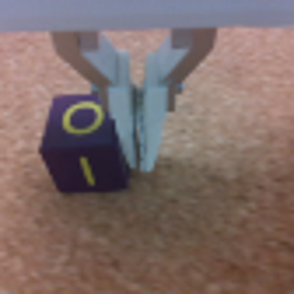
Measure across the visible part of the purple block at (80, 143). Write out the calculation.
Real size ~ 3.2 cm
Endpoints: (43, 143), (117, 143)
Size in pixels = 117 - 43 = 74 px
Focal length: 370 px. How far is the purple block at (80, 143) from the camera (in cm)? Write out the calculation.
Depth = focal length * real size / size in pixels = 370 * 3.2 / 74 = 16.0 cm
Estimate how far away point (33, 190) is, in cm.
18.5
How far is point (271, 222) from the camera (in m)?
0.164
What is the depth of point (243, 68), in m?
0.240
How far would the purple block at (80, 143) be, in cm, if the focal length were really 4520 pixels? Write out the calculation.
Depth = focal length * real size / size in pixels = 4520 * 3.2 / 74 = 195.5 cm
